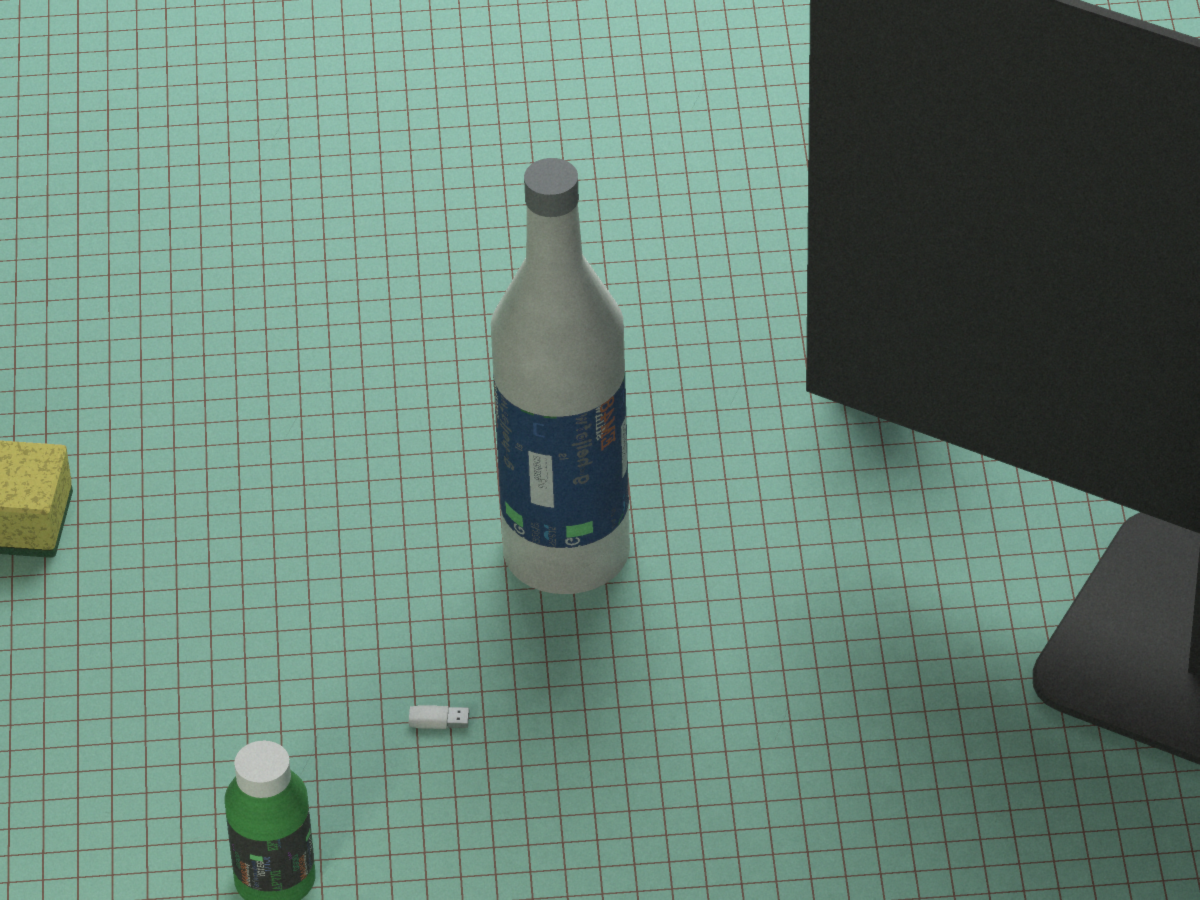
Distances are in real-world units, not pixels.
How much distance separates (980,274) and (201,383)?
547 mm

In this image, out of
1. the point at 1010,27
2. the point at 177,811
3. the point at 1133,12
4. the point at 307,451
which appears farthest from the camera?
the point at 1133,12

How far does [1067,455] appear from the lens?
2808 mm

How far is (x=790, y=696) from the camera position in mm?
2848

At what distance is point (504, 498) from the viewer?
288.0 centimetres

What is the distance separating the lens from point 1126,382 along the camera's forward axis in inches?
108.01

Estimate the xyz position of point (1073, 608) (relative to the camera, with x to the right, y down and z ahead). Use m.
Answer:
(0.277, 0.093, 2.877)

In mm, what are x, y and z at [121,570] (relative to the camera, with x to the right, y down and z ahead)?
(-285, 72, 2929)

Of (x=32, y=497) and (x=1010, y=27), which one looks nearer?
(x=1010, y=27)

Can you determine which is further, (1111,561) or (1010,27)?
(1111,561)

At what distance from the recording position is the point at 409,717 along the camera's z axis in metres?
2.834

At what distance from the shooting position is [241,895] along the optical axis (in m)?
2.753

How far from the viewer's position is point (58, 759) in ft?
9.276

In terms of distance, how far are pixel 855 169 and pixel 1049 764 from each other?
1.186 ft

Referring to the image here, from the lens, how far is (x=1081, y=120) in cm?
262.6

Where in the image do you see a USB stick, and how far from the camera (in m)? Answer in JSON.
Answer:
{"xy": [438, 717], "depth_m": 2.833}

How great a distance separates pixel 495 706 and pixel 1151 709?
37.8 centimetres

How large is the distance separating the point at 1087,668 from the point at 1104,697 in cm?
2.4
